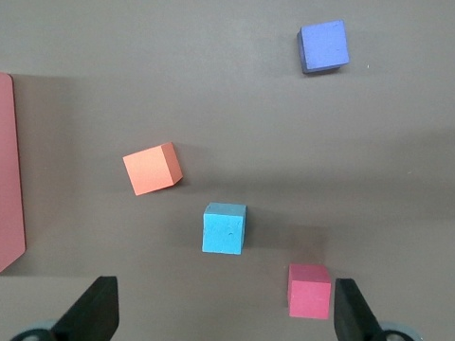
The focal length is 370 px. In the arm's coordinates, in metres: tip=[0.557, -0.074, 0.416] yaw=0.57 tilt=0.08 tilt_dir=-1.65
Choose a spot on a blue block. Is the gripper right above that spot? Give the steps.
Blue block: at (224, 219)
Spot straight below the gripper: (257, 147)
Gap right in the image ≈ -0.048 m
Gap up in the image ≈ -0.097 m
Image right, in the arm's axes = (cos(yaw), sin(yaw)) = (cos(0.57), sin(0.57)) = (0.842, 0.540)
Image up, in the arm's axes = (-sin(yaw), cos(yaw)) = (-0.540, 0.842)
Move = gap right × image right + gap up × image up = -0.048 × (0.842, 0.540) + (-0.097) × (-0.540, 0.842) = (0.012, -0.108) m
Target = tip + move = (0.557, -0.074) + (0.012, -0.108) = (0.569, -0.182) m
Distance to move = √(0.012² + (-0.108)²) = 0.109 m
Lined up (within 0.02 m)? 0.109 ≥ 0.02, so no
